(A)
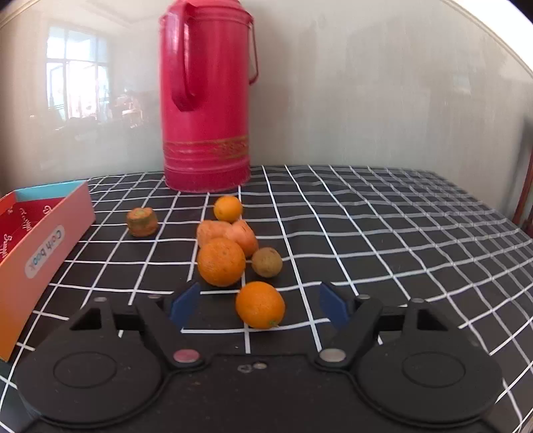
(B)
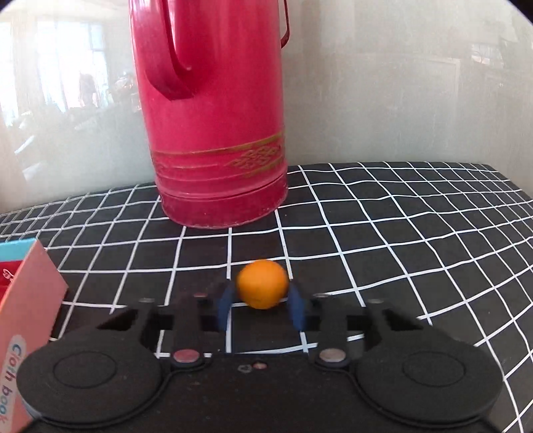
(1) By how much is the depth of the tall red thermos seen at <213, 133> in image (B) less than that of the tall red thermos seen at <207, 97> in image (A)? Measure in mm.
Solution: 109 mm.
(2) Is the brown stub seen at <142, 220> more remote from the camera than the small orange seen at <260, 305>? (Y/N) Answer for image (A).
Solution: Y.
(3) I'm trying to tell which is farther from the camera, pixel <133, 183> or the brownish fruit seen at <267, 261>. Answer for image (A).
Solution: Pixel <133, 183>.
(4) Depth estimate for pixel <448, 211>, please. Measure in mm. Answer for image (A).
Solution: 322 mm.
